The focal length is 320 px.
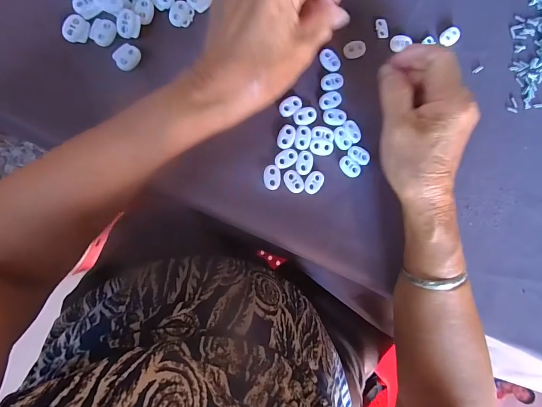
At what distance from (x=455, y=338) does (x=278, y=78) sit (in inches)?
10.29

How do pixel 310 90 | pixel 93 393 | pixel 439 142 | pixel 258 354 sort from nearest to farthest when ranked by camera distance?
pixel 93 393
pixel 439 142
pixel 258 354
pixel 310 90

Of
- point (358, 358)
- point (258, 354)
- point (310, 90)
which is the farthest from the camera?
point (358, 358)

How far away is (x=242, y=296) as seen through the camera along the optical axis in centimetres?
30.2

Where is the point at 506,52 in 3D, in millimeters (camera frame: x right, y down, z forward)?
(255, -163, 345)

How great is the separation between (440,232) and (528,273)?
0.588 ft

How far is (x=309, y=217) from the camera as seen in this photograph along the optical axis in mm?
301

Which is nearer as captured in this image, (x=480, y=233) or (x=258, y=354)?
(x=258, y=354)

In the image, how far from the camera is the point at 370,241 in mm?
306

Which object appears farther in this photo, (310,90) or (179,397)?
(310,90)

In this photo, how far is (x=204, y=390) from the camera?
20.2 cm

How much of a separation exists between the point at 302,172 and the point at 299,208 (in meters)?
0.034

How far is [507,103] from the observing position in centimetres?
34.6

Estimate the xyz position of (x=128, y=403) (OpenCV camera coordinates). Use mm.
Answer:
(-79, 110, 175)

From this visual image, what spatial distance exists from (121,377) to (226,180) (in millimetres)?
171

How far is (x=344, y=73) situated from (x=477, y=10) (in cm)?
17.1

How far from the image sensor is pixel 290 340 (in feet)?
0.949

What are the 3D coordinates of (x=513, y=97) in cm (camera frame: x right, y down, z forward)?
(26.4, -11.5, 34.7)

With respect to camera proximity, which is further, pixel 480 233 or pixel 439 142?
pixel 480 233

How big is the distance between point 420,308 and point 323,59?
0.244 meters

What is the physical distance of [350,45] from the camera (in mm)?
306

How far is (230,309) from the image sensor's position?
0.944 ft

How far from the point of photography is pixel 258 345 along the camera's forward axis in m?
0.271
